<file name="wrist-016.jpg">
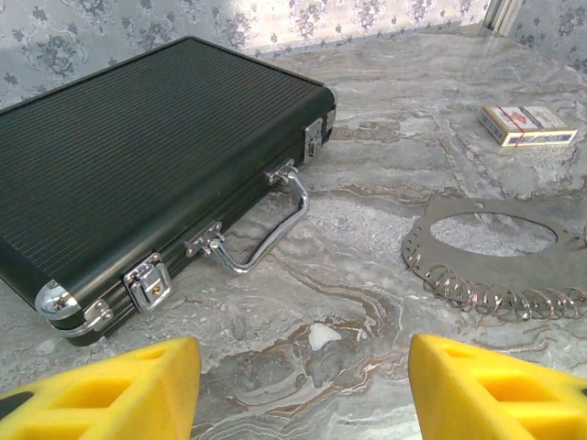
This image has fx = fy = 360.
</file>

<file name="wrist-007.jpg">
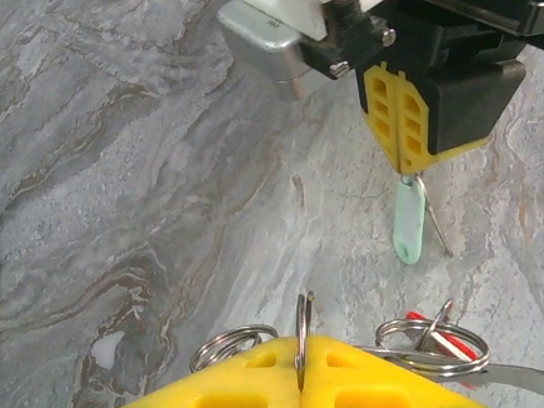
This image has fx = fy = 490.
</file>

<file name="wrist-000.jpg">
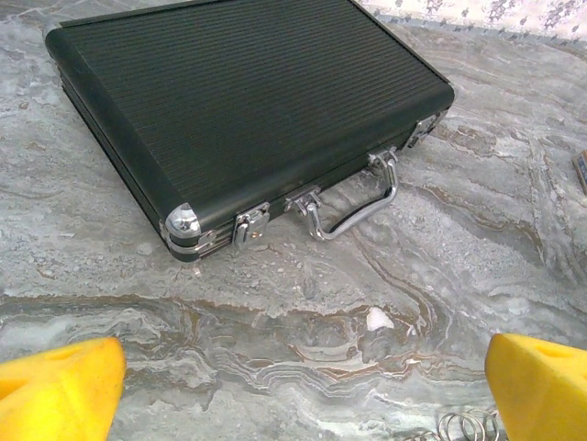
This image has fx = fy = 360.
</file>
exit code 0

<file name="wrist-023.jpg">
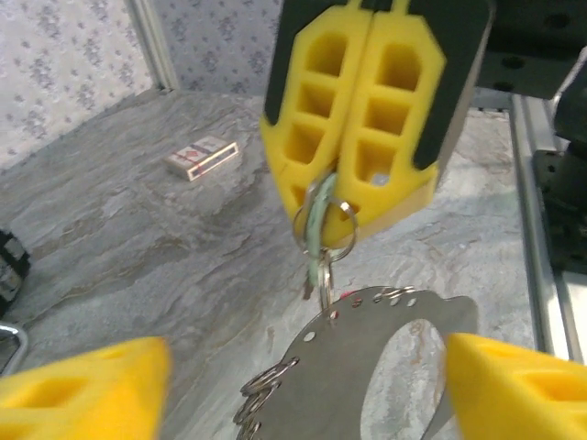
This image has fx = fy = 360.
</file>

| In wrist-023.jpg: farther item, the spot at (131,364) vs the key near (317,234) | the key near (317,234) |
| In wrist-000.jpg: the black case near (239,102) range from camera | 26.5 centimetres |
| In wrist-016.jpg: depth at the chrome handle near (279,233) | 29.2 centimetres |
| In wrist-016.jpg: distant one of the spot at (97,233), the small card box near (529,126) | the small card box near (529,126) |
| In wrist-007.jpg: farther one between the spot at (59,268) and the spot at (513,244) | the spot at (59,268) |
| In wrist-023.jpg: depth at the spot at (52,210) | 46.5 centimetres |
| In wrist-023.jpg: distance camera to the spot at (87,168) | 54.1 centimetres |
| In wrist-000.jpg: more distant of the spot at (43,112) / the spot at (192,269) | the spot at (43,112) |
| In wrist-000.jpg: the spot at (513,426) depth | 8.4 centimetres |
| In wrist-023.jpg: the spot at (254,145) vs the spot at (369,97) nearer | the spot at (369,97) |
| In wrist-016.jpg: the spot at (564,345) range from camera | 24.8 centimetres |
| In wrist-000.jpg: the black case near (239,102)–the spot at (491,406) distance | 28.6 centimetres |
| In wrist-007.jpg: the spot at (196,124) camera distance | 35.7 centimetres |
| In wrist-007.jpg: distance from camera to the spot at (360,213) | 29.3 centimetres |
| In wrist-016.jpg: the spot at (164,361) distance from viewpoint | 7.5 centimetres |
